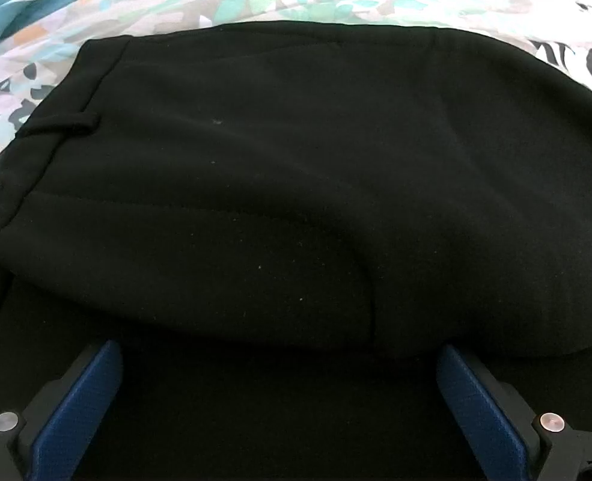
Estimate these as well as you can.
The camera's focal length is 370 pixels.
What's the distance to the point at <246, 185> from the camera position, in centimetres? About 10.9 centimetres.
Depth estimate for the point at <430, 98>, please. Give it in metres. Roughly 0.156 metres from the viewpoint.
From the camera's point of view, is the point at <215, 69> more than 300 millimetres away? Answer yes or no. no
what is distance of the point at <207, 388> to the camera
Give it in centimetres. Around 9.7 centimetres.
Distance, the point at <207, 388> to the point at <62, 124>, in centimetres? The distance is about 13.6 centimetres.
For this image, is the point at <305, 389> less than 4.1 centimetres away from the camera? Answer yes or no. no
